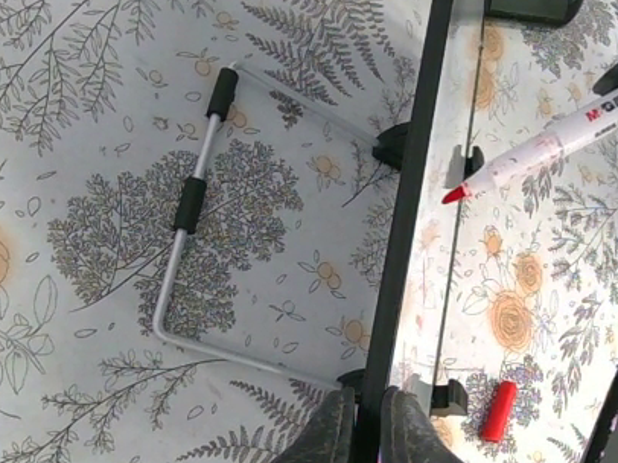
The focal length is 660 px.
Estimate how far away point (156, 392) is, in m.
0.291
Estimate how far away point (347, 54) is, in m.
0.389
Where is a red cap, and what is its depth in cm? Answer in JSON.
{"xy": [504, 395], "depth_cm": 41.4}
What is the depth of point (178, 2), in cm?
32.8
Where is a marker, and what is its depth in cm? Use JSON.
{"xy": [608, 113], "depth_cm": 18.0}
